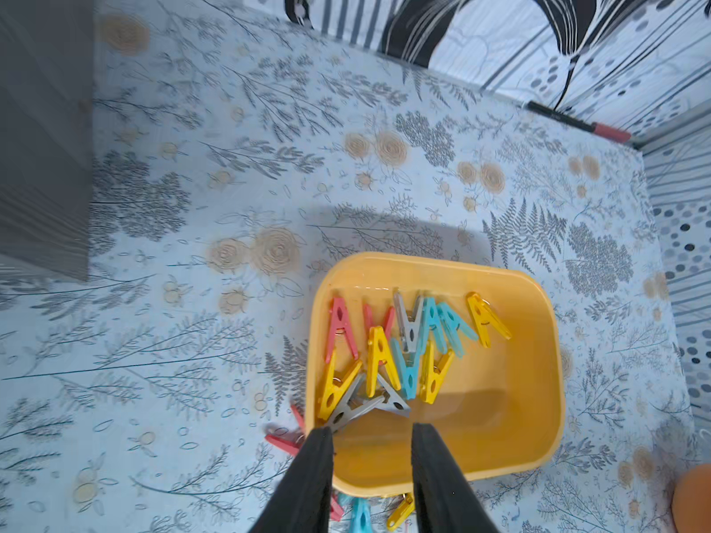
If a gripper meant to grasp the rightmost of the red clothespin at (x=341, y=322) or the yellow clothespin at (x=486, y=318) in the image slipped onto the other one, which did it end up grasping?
the red clothespin
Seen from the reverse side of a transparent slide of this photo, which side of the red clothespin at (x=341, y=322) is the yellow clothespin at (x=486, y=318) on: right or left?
left
